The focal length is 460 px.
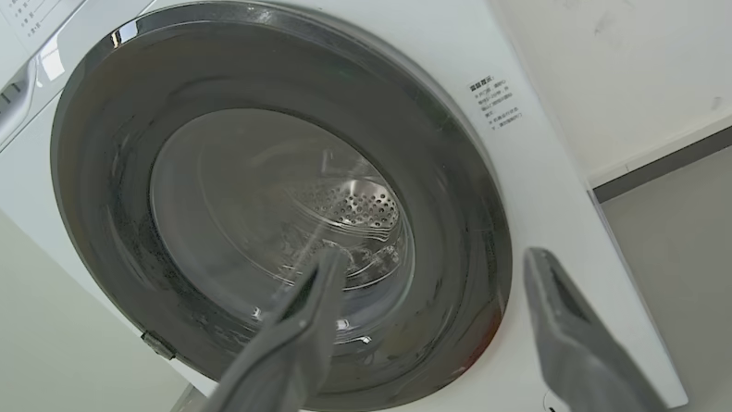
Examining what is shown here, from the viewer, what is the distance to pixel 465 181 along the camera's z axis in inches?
15.14

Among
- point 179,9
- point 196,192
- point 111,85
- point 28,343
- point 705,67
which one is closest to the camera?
point 179,9

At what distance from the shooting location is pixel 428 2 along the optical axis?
14.80 inches

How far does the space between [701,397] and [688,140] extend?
582 millimetres

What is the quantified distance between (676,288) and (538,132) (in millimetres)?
515

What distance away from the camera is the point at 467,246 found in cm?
42.0

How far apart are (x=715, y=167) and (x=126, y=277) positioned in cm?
105.5

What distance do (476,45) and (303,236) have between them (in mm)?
311

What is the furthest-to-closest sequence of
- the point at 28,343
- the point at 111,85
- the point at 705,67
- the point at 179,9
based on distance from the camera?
1. the point at 28,343
2. the point at 705,67
3. the point at 111,85
4. the point at 179,9

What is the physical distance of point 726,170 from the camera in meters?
0.847

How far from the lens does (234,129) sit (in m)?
0.483

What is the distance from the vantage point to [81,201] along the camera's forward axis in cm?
52.1

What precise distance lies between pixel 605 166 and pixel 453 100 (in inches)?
28.61

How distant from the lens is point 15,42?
49.3 cm

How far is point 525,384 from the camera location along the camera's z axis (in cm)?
55.7

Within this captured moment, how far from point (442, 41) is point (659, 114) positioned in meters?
0.751

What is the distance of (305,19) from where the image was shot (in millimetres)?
355

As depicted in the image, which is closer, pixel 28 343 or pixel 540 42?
pixel 540 42

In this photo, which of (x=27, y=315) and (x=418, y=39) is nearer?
(x=418, y=39)

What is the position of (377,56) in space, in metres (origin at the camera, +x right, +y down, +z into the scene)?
(0.009, -0.112, 0.356)

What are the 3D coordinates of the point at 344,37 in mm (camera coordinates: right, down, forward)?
(-15, -124, 355)

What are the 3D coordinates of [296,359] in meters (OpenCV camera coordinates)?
(-0.013, 0.029, 0.086)

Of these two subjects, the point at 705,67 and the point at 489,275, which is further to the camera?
the point at 705,67
